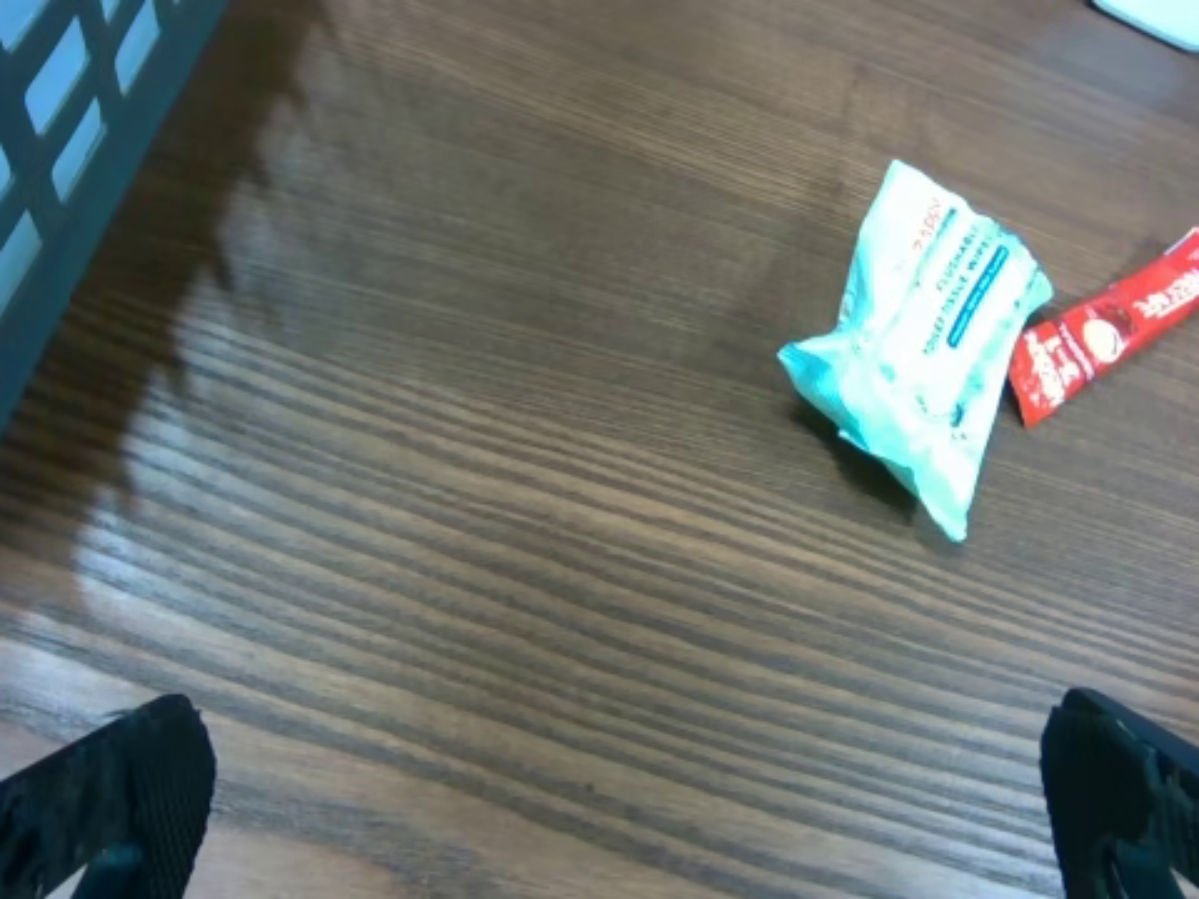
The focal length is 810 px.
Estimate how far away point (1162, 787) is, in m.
0.074
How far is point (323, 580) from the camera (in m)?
0.219
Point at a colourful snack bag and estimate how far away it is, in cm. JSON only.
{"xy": [905, 373], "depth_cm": 25.8}
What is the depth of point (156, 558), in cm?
21.1
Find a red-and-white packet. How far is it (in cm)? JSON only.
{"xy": [1075, 345], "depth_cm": 31.0}
